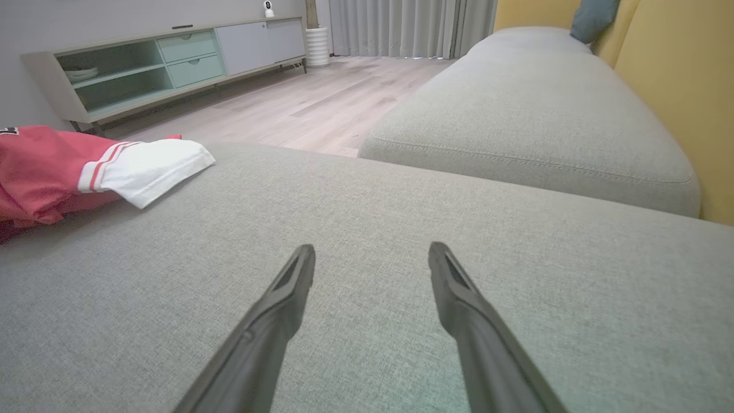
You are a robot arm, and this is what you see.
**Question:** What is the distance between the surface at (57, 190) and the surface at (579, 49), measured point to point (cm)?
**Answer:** 166.0 cm

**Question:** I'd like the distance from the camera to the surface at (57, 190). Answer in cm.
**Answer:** 25.2 cm

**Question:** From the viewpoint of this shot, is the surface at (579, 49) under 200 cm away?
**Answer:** yes

